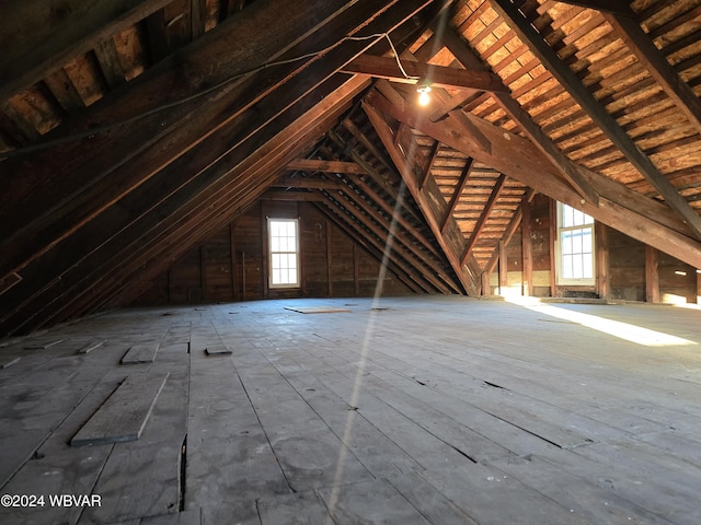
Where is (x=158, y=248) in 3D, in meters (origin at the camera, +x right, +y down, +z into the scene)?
(-2.50, -0.18, 5.37)

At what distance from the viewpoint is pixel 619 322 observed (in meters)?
4.33

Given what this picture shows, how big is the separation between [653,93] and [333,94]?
285 centimetres

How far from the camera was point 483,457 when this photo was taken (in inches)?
49.6

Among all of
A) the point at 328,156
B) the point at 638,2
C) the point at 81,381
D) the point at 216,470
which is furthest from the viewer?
the point at 328,156

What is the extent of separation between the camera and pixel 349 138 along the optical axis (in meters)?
7.29

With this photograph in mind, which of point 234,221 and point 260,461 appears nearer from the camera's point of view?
point 260,461

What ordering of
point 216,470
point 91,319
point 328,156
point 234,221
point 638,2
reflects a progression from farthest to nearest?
point 234,221 → point 328,156 → point 91,319 → point 638,2 → point 216,470

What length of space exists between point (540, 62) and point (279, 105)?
291 centimetres

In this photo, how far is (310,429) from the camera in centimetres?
151

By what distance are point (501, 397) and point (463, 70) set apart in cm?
363

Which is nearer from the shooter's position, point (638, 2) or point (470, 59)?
point (638, 2)

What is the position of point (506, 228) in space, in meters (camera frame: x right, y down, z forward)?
(3.24, -0.72, 8.57)

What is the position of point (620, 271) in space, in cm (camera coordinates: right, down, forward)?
(445, 15, 681)

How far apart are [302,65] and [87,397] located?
2.06m

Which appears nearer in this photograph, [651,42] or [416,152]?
[651,42]

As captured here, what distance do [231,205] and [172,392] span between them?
534 cm

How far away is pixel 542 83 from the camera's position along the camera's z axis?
430 cm

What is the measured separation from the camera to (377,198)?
316 inches

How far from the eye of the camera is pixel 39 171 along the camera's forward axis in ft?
5.01

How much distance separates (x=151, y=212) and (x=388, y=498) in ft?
8.92

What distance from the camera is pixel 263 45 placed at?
1767 mm

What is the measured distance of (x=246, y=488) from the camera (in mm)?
1099
